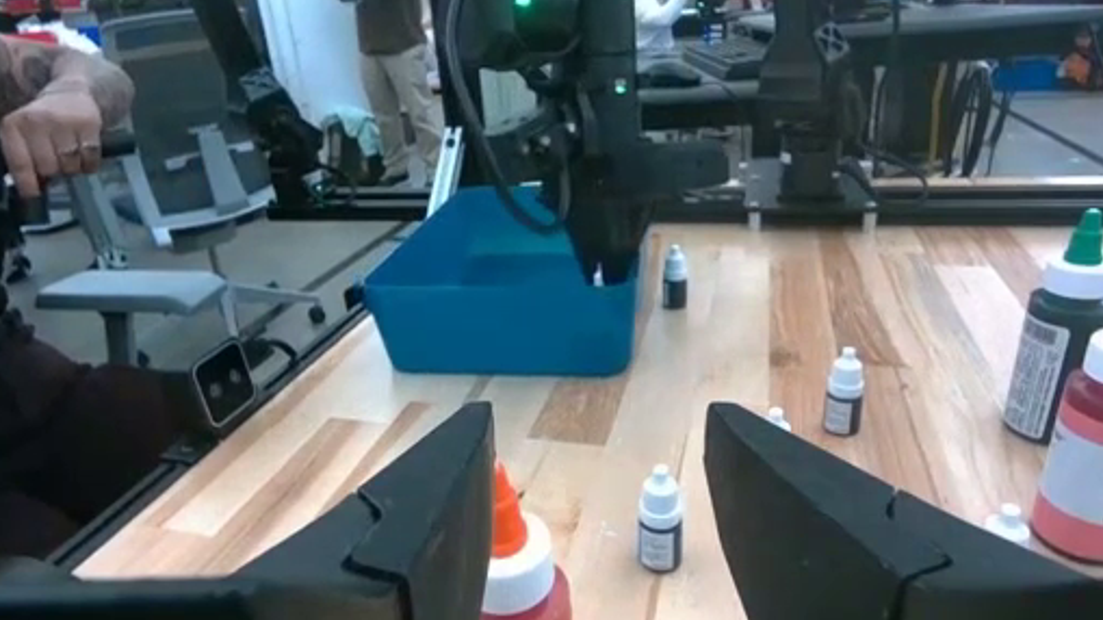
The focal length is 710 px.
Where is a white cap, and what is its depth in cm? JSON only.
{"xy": [657, 508], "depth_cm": 30.0}
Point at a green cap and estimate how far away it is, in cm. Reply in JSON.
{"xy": [1086, 239], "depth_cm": 33.1}
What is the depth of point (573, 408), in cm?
43.5
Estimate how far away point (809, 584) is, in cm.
7.4
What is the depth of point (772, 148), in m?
0.779
